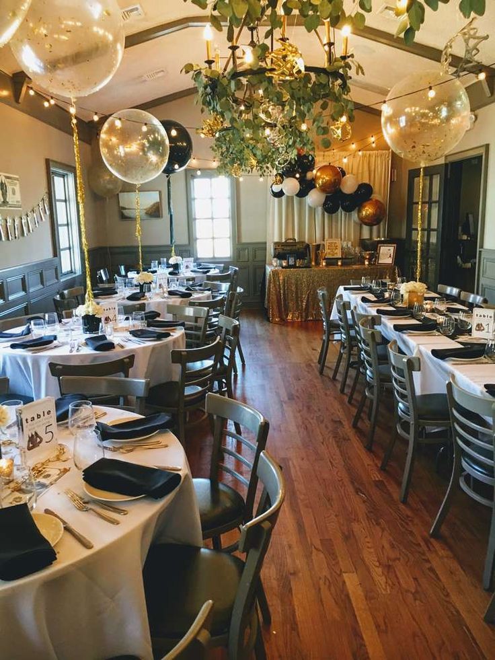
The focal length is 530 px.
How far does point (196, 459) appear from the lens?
153 inches

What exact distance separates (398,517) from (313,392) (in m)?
2.31

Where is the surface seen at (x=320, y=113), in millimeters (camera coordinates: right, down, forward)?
(458, -1359, 3346)

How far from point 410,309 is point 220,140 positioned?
240 centimetres

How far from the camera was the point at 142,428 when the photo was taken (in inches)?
86.0

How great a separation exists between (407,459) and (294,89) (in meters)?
2.31

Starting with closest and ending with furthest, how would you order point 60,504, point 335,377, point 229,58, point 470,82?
point 60,504
point 229,58
point 335,377
point 470,82

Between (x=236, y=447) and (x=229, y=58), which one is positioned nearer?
(x=229, y=58)

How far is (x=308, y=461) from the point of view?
3.85 metres

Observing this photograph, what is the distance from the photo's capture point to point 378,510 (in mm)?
3180

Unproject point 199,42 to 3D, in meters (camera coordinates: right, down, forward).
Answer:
(-0.66, -3.91, 7.26)

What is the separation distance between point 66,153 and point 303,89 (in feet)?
19.1

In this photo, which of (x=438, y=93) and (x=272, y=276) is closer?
(x=438, y=93)

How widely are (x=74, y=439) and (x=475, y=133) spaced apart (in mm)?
7079

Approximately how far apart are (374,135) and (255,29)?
8310 mm

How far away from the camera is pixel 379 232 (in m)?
10.1

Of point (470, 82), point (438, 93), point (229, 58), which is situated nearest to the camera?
point (229, 58)

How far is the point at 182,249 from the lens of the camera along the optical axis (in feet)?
34.0

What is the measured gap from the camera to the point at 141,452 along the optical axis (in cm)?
206

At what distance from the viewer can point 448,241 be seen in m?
8.48

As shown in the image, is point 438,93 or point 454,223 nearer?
point 438,93

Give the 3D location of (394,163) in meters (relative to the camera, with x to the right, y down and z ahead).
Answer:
(2.77, -3.14, 10.06)

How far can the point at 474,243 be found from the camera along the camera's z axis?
32.0 ft
